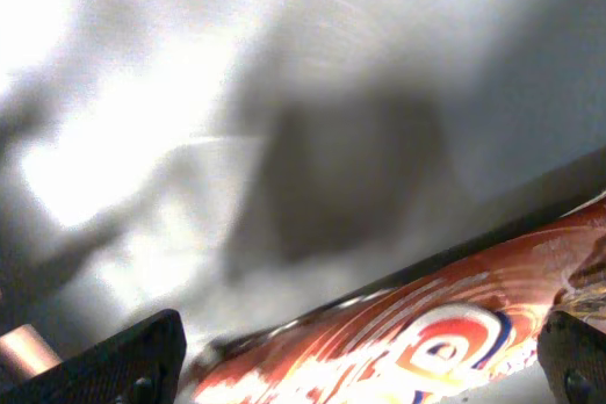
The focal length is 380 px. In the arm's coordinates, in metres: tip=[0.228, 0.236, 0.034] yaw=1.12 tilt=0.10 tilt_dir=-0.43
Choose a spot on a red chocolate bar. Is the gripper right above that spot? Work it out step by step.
Red chocolate bar: pixel (411, 343)
Going straight down, the gripper lands at: (355, 276)
Gap right in the picture ~ 0.017 m
Gap up in the picture ~ -0.014 m
Picture right, in the arm's axes = (cos(yaw), sin(yaw)) = (cos(1.12), sin(1.12)) = (0.436, 0.900)
Picture up, in the arm's axes = (-sin(yaw), cos(yaw)) = (-0.900, 0.436)
Move = gap right * picture right + gap up * picture up = 0.017 * (0.436, 0.900) + (-0.014) * (-0.900, 0.436) = (0.020, 0.009) m
Target = tip + move = (0.228, 0.236) + (0.020, 0.009) = (0.248, 0.245) m
Distance to move = sqrt(0.020**2 + 0.009**2) = 0.022 m
Lined up (within 0.02 m)? 0.022 >= 0.02, so no
